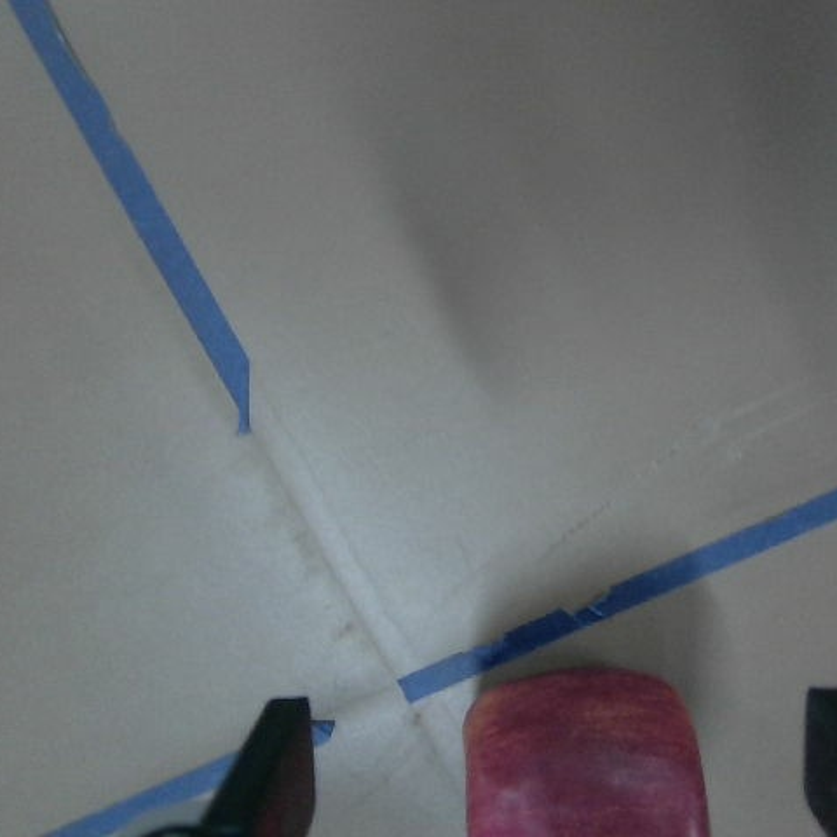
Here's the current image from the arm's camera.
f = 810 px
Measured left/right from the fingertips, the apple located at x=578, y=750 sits 10 millimetres to the right.
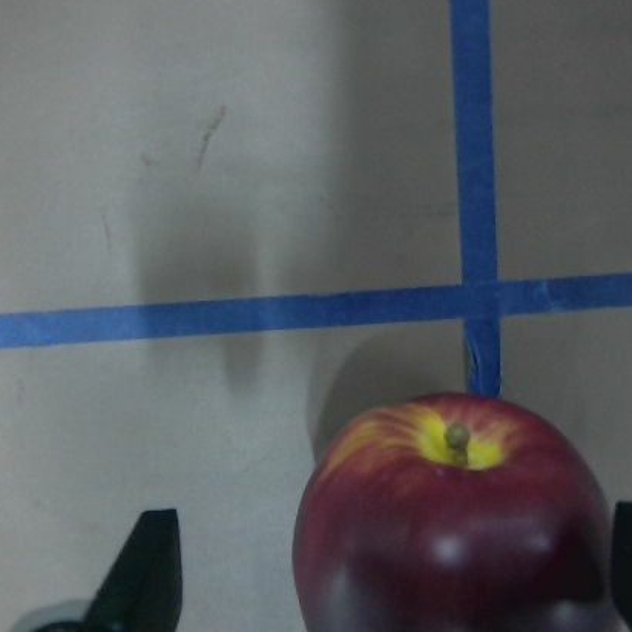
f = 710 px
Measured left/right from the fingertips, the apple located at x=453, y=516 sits 12 millimetres to the right.
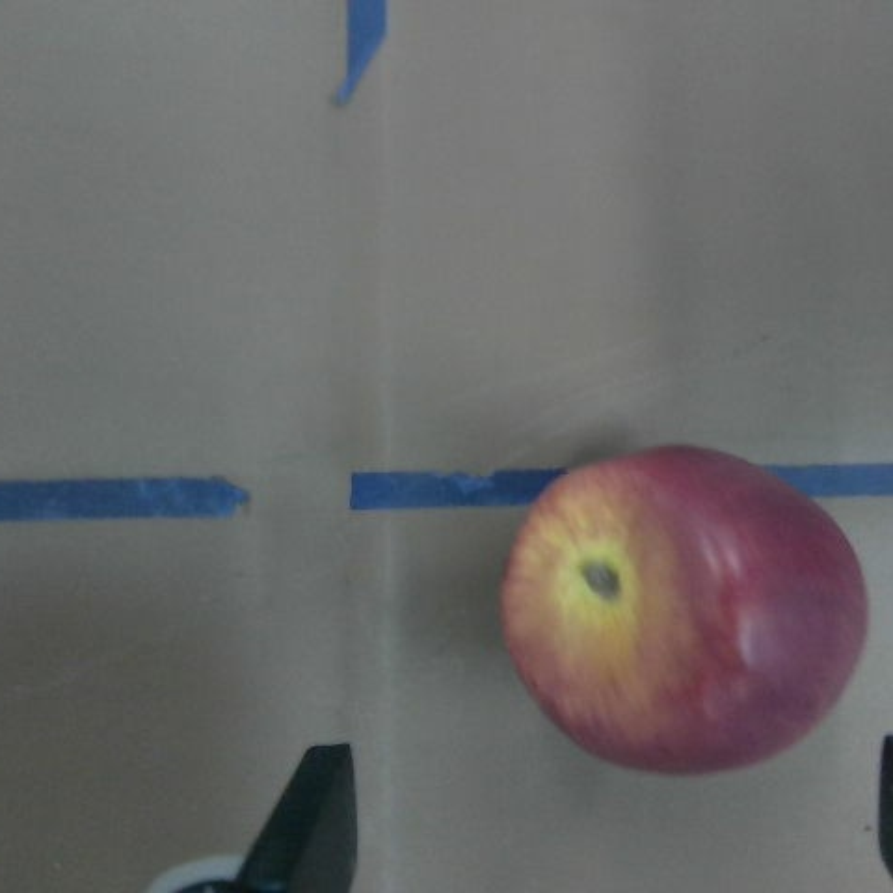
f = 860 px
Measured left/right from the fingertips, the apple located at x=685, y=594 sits 18 millimetres to the right.
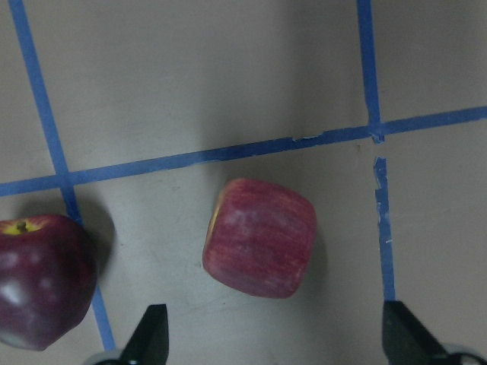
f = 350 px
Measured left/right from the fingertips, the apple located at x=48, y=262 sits 139 millimetres to the left.
